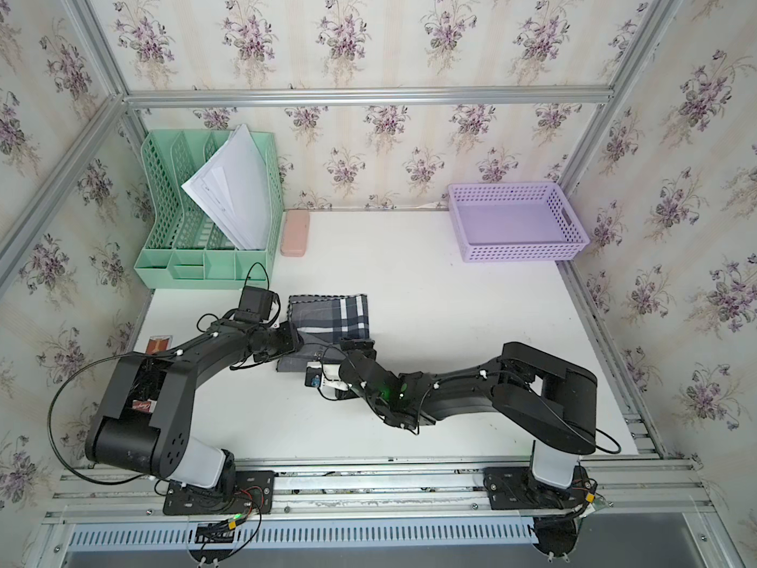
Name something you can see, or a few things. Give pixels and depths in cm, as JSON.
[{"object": "green mesh file organizer", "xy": [185, 247], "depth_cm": 109.5}, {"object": "small circuit board with wires", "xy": [214, 530], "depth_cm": 72.0}, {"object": "pink eraser block", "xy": [295, 228], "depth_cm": 118.1}, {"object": "white paper sheets", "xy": [233, 186], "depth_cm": 96.6}, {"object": "purple plastic basket", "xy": [529, 220], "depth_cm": 118.1}]
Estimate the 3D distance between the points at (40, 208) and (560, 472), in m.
0.961
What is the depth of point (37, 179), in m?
0.728
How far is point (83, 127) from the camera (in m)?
0.844
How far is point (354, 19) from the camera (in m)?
0.869
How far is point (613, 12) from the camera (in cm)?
85.1
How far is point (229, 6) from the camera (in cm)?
83.7
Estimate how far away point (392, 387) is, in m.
0.689
